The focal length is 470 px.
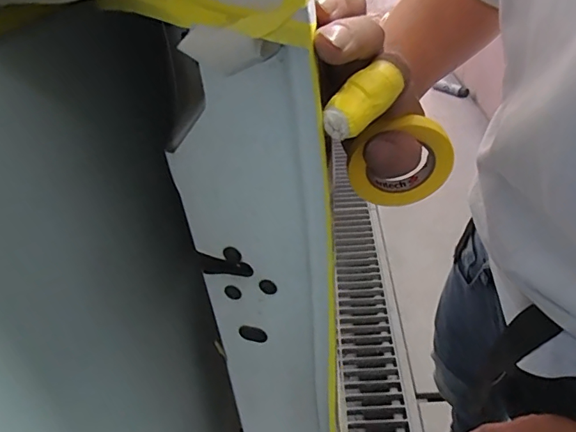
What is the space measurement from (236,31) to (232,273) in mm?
197

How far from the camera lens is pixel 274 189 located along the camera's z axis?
0.29m

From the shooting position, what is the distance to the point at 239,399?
1.479 ft

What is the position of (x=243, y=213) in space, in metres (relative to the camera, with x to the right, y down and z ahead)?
(-0.029, -0.002, 0.312)

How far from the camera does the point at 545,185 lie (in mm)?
285

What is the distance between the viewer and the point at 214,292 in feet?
1.22

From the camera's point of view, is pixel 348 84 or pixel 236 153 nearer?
pixel 348 84

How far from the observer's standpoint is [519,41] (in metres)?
0.31

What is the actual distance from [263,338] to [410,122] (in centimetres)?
21.3

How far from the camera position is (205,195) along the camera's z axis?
1.034ft

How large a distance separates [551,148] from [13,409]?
0.35 meters

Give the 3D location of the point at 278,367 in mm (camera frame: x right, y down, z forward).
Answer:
(-8, 129, 396)

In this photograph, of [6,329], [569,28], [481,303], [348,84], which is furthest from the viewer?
[481,303]

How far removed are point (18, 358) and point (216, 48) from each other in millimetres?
226

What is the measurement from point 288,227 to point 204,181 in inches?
2.48

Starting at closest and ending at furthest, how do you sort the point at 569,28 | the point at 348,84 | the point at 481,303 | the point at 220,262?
the point at 348,84 → the point at 569,28 → the point at 220,262 → the point at 481,303

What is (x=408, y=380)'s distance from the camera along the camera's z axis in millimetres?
1372

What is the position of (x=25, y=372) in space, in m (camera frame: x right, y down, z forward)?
(-0.161, 0.096, 0.295)

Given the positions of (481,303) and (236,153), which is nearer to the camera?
(236,153)

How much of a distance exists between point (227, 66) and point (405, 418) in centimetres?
129.9

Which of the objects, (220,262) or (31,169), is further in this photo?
(220,262)

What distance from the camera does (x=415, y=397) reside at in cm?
132.9

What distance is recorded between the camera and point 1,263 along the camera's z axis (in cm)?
28.4
